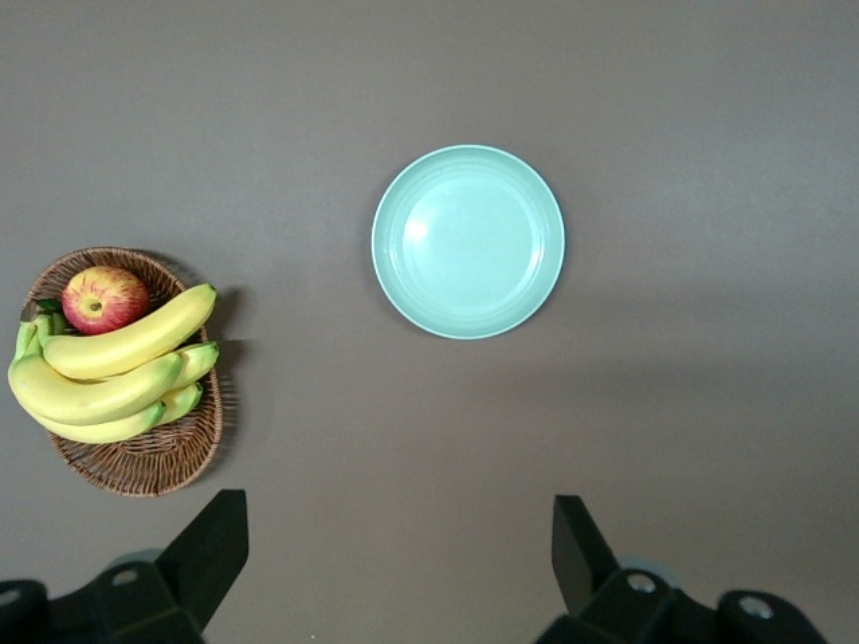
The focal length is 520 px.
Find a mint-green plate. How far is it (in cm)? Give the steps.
Pixel: (470, 224)
Edges: (468, 145), (468, 338)
Span in pixels = 338 - 145 = 193 px
True span ≈ 19.8 cm
Distance = focal length * true span / span in pixels = 520 * 19.8 / 193 = 53.3 cm
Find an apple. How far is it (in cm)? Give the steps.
Pixel: (105, 298)
Edges: (94, 266), (115, 328)
Span in pixels = sqrt((115 - 94)^2 + (328 - 266)^2) = 65 px
True span ≈ 6.5 cm
Distance = focal length * true span / span in pixels = 520 * 6.5 / 65 = 52.0 cm
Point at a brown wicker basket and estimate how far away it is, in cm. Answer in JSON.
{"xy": [153, 463], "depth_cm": 59.6}
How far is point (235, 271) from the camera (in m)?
0.572
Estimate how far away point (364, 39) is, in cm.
53.2
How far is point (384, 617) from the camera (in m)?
0.631
